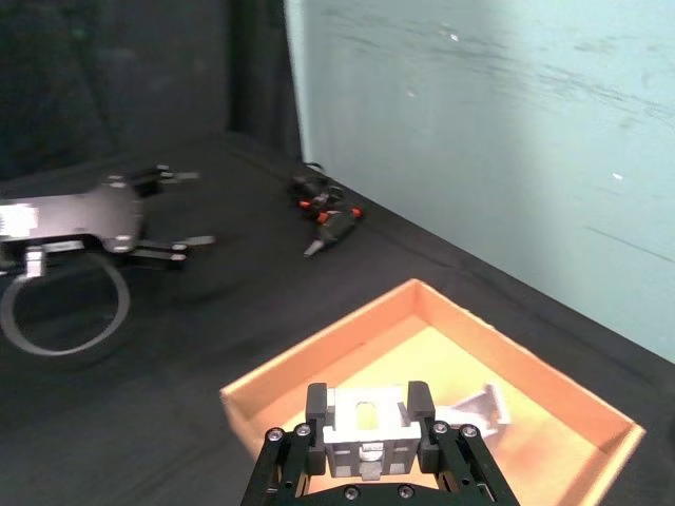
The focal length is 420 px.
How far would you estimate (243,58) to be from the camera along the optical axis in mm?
893

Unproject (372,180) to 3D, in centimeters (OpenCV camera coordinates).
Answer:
(8.8, -17.8, 101.0)

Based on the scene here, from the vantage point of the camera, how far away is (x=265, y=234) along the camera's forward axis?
1.713 ft

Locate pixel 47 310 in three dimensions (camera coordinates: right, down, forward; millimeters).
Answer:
(-285, 56, 407)

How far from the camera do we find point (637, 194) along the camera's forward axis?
22.44 inches

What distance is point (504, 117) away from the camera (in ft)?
2.24

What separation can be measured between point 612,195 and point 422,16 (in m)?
0.44

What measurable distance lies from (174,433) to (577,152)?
2.083 feet

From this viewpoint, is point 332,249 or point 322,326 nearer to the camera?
point 322,326

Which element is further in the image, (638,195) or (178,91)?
(178,91)

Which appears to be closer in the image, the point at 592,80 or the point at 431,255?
the point at 431,255

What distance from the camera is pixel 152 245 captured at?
32.6cm

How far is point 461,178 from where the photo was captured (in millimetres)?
798

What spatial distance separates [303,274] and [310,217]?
11.8 cm

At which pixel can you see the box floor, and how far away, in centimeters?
(423,352), 36.9 centimeters

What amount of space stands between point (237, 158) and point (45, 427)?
1.642 feet

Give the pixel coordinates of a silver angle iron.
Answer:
[364, 427]

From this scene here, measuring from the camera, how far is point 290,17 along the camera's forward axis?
965 mm

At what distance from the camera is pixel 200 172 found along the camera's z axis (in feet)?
2.19
